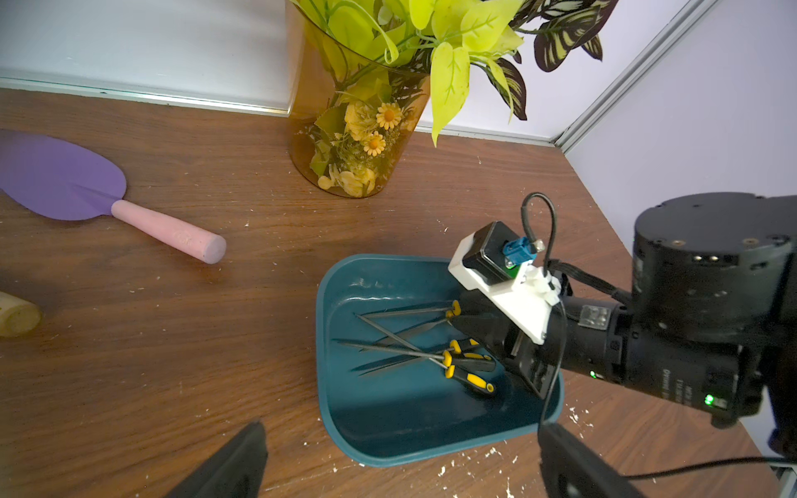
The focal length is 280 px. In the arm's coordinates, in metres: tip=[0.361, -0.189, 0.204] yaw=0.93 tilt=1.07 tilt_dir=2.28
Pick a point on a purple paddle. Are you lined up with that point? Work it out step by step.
Purple paddle: pixel (87, 191)
Going straight down, the gripper lands at: (333, 445)
Offset right in the picture ~ -0.240 m
Offset up in the picture ~ 0.190 m
Picture right, in the arm's axes = (cos(yaw), sin(yaw)) = (cos(0.93), sin(0.93)) = (0.598, 0.802)
Picture up, in the arm's axes = (-sin(yaw), cos(yaw)) = (-0.802, 0.598)
Move = offset right * picture right + offset up * picture up = -0.240 * (0.598, 0.802) + 0.190 * (-0.802, 0.598) = (-0.296, -0.079) m
Goal = tip + move = (0.361, -0.189) + (-0.296, -0.079) = (0.065, -0.268) m
Distance to move = sqrt((-0.296)**2 + (-0.079)**2) = 0.306 m
Lined up (within 0.02 m)? 0.306 >= 0.02, so no
